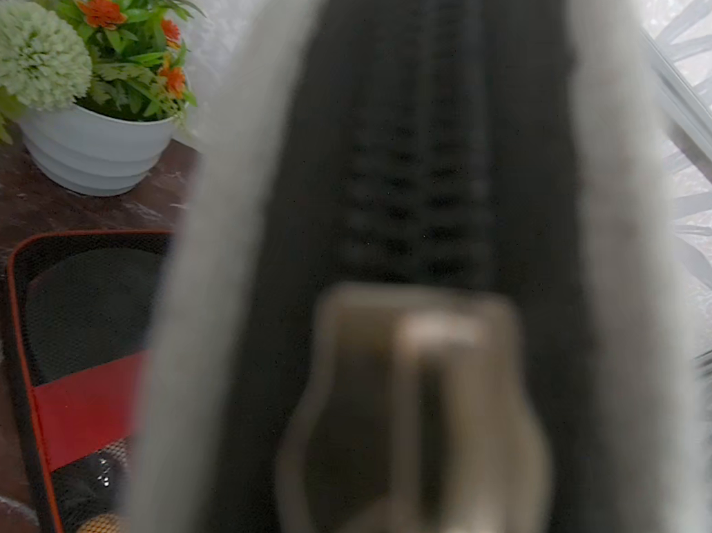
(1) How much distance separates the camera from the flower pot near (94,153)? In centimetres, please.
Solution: 45.0 centimetres
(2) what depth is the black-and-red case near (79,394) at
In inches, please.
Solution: 14.8 inches
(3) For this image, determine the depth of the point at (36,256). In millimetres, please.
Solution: 424 millimetres
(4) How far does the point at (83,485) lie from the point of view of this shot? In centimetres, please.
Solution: 35.0 centimetres
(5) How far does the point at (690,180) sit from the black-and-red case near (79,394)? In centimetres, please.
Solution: 72.1 centimetres
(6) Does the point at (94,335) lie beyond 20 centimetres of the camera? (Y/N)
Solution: Y
